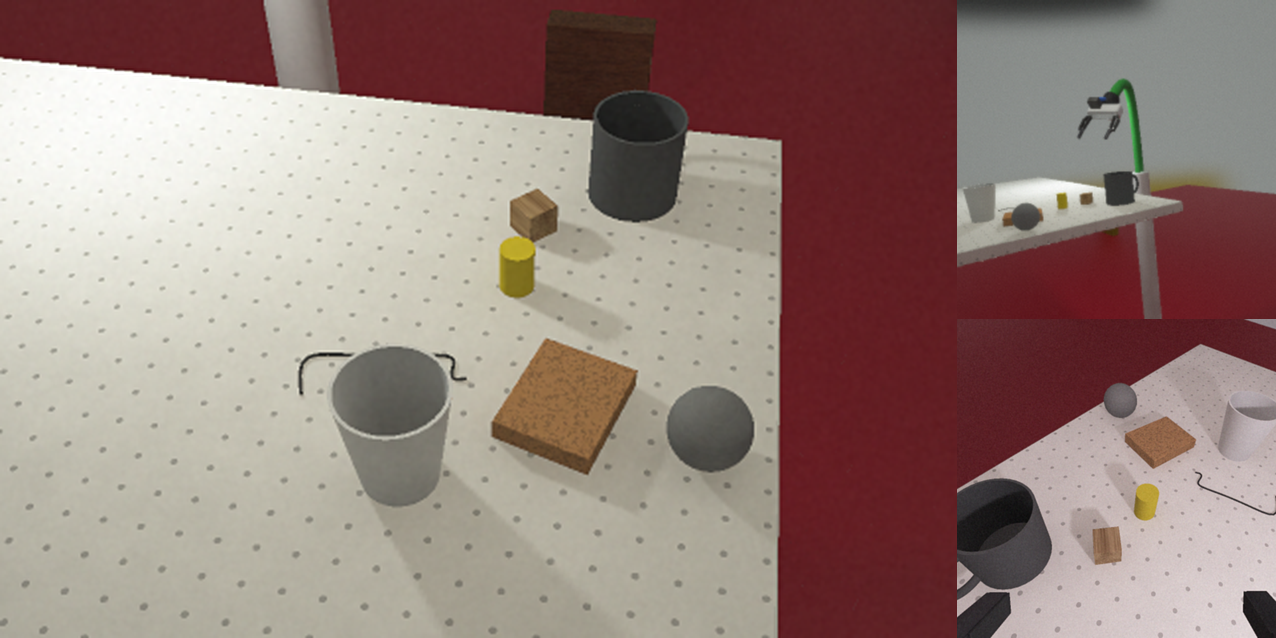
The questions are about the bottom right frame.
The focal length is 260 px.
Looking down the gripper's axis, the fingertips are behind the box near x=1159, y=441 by 0.37 metres.
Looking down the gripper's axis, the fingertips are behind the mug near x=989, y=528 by 0.21 metres.
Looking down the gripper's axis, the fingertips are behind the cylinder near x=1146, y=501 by 0.24 metres.
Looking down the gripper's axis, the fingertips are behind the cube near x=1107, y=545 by 0.20 metres.
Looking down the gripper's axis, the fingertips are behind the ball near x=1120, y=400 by 0.40 metres.
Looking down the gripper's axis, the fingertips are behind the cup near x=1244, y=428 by 0.32 metres.
